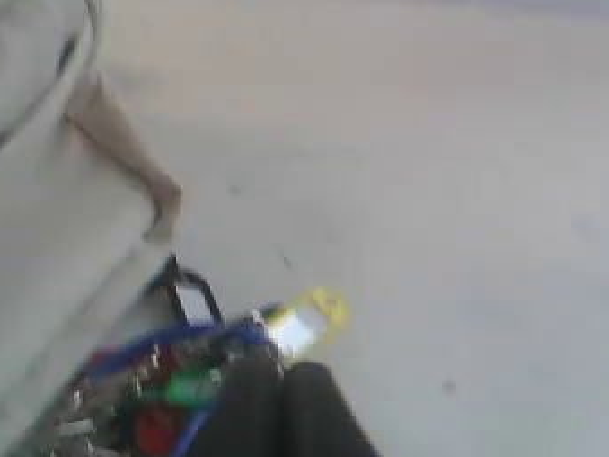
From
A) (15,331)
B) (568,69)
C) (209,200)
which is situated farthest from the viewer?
(568,69)

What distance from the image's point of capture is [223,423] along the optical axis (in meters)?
0.10

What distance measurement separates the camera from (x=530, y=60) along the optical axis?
0.63 metres

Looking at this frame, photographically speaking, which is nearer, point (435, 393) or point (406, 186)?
point (435, 393)

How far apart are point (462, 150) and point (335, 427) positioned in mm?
433

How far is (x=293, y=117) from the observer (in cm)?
54.5

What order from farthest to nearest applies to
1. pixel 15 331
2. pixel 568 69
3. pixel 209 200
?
pixel 568 69, pixel 209 200, pixel 15 331

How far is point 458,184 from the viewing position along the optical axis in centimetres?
48.6

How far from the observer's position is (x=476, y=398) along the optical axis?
0.35m

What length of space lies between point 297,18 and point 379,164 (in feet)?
0.74

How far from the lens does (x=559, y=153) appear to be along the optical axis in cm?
51.8

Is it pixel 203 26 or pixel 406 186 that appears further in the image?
pixel 203 26

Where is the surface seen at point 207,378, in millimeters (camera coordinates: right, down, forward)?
(-36, 56, 331)

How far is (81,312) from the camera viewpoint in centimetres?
36.7

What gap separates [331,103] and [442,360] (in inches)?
9.44

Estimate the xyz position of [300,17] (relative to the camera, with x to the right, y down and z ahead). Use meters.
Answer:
(-0.003, -0.165, 0.686)

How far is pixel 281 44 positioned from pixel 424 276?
0.929ft

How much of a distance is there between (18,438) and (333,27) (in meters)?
0.43

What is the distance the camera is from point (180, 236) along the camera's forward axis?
437 mm

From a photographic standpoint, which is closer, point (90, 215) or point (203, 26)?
point (90, 215)

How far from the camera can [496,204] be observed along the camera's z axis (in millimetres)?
470

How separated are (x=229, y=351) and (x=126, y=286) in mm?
65

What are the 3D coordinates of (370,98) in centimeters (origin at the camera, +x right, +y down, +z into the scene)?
(4.3, -8.4, 57.1)
